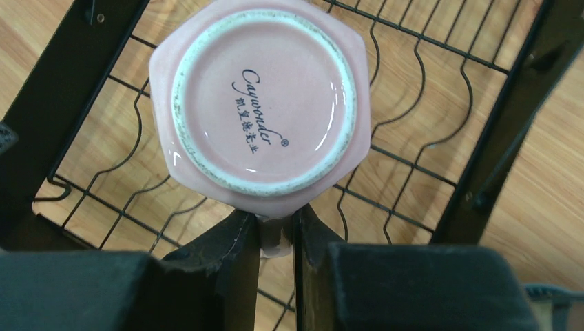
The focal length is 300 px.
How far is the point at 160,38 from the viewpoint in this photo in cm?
26.3

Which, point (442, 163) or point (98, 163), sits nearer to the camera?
point (442, 163)

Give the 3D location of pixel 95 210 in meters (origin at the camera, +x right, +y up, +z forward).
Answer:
(-0.166, -0.040, 0.251)

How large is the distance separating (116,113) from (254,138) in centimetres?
23.1

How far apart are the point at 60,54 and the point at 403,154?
25.7 cm

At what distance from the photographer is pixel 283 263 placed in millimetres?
232

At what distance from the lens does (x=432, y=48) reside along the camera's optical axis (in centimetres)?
23.9

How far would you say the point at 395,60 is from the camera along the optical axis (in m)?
0.24

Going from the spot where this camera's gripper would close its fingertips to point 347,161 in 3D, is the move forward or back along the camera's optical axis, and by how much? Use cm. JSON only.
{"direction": "back", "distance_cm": 6.3}

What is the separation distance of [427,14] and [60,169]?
34.1 centimetres

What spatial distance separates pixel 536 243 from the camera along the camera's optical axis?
0.710 ft

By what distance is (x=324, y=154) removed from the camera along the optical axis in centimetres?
8.1

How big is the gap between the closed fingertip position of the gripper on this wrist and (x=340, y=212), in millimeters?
97

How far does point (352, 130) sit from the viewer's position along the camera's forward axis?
0.08 metres

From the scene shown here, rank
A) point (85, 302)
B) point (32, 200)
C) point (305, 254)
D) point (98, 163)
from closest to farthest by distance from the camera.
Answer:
point (85, 302), point (305, 254), point (32, 200), point (98, 163)

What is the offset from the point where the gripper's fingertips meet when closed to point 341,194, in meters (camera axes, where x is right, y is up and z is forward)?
(0.048, -0.006, 0.084)

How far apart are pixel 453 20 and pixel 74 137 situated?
0.33 metres

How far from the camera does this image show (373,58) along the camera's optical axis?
0.24m

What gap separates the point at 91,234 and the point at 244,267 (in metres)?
0.23

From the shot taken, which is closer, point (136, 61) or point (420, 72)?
point (420, 72)

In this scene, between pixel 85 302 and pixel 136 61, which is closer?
pixel 85 302

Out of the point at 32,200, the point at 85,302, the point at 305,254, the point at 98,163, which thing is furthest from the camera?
the point at 98,163

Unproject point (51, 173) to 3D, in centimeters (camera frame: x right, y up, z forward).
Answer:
(-19.1, -0.8, 23.4)

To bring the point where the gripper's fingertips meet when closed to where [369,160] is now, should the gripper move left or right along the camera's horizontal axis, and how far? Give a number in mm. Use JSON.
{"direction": "right", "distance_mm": 70}

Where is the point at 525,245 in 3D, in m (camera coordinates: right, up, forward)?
(0.175, -0.060, 0.217)

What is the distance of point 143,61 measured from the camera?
0.859ft

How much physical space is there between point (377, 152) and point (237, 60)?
0.582ft
